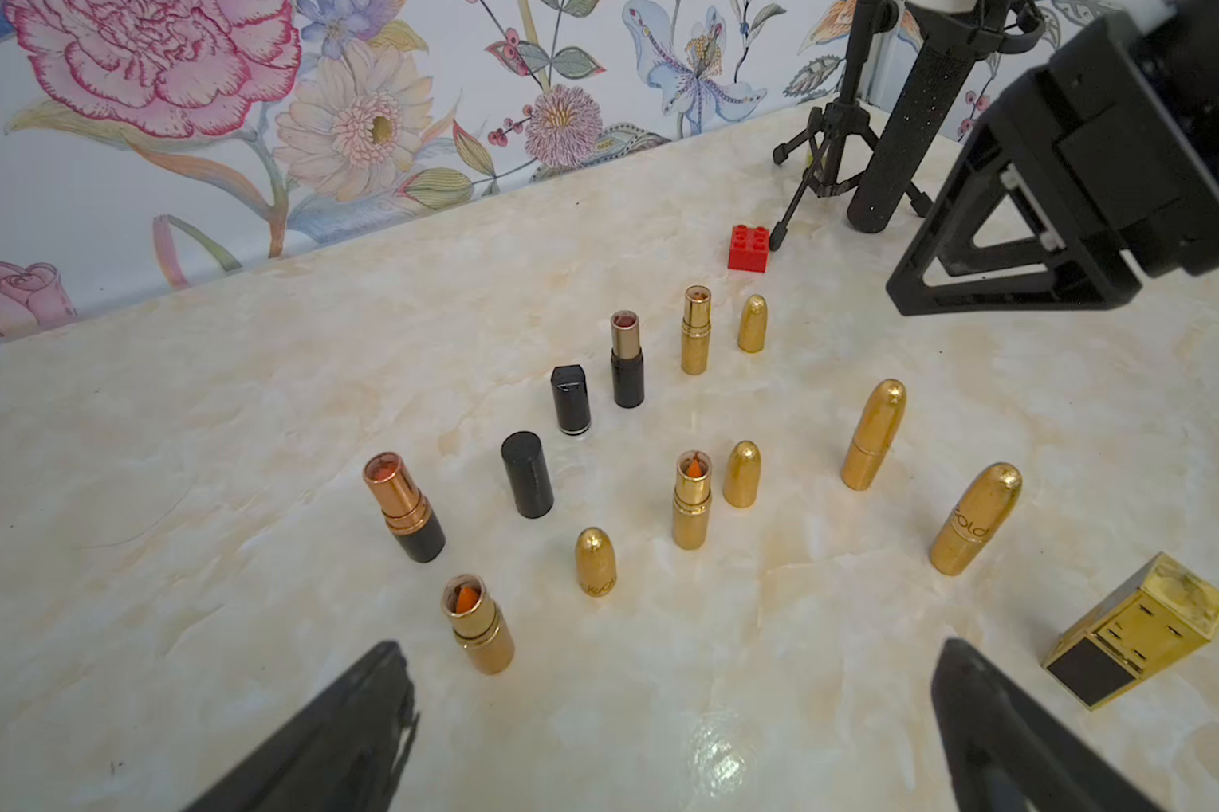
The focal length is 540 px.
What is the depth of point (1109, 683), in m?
0.22
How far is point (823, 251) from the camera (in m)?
0.48
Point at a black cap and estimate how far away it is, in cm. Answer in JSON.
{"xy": [527, 475], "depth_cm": 27.1}
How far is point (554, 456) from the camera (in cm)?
32.4
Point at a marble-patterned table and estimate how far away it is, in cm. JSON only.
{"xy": [164, 484], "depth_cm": 30.5}
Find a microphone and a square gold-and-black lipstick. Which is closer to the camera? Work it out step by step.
Microphone: at (905, 127), depth ≈ 42.9 cm
Square gold-and-black lipstick: at (1132, 631), depth ≈ 20.7 cm
Comparison: 20.7 < 42.9
Closer to the camera: square gold-and-black lipstick
